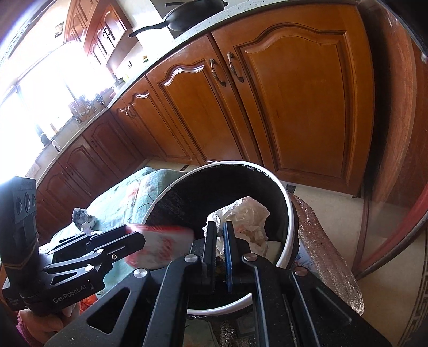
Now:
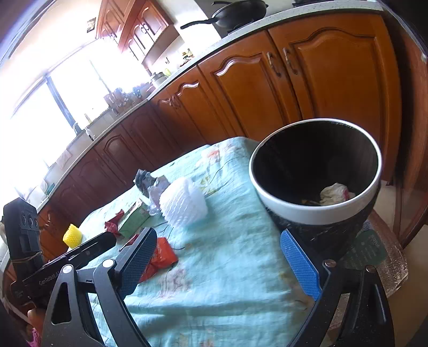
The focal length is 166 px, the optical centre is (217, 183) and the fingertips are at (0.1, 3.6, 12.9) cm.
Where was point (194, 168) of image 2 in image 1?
[118, 208]
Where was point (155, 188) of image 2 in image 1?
[87, 224]
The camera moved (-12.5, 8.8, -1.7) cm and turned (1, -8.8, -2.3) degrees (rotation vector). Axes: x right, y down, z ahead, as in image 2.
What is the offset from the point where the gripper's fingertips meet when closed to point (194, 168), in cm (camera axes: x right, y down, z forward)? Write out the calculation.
Same point in image 1: (118, 208)
Lens distortion: too large to triangulate
Depth by eye ≈ 37.3 cm
Right of the camera = (x − centre x) × depth / focal length = (194 − 217) × 37.3 / 166 = -5.2 cm
Down from the camera = (y − centre y) × depth / focal length = (168 − 183) × 37.3 / 166 = -3.4 cm
Offset = (right, down, depth) − fingertips = (-5.2, -3.4, 37.3) − (0.1, 3.6, 12.9) = (-5.3, -7.0, 24.4) cm
If I closed now, would that point be between the fingertips? no
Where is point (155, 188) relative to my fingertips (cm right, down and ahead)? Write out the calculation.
Same point in image 1: (87, 224)
Lens distortion: too large to triangulate
Depth by eye ≈ 28.2 cm
Right of the camera ≈ -11.2 cm
Down from the camera ≈ 0.9 cm
Offset = (right, down, depth) − fingertips = (-11.2, 0.9, 28.2) − (0.1, 3.6, 12.9) = (-11.3, -2.7, 15.3) cm
If I closed now, would that point be between the fingertips? no
